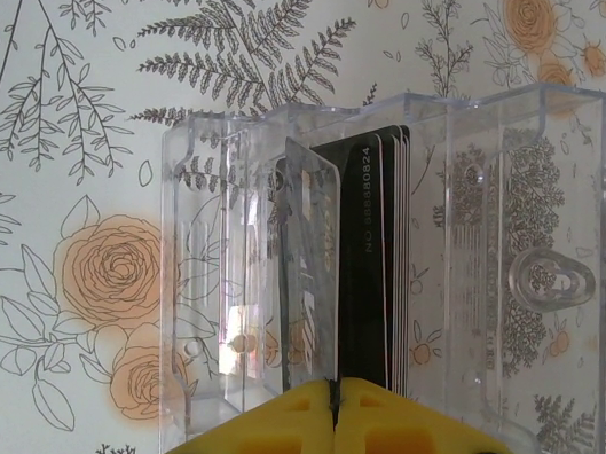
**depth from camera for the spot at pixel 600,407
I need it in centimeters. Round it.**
25 cm

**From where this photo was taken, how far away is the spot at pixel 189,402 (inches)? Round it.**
7 in

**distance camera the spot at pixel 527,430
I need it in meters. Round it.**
0.23 m

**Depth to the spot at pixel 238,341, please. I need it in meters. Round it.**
0.18 m

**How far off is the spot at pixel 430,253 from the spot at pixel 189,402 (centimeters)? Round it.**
12 cm

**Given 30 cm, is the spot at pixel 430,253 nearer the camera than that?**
Yes

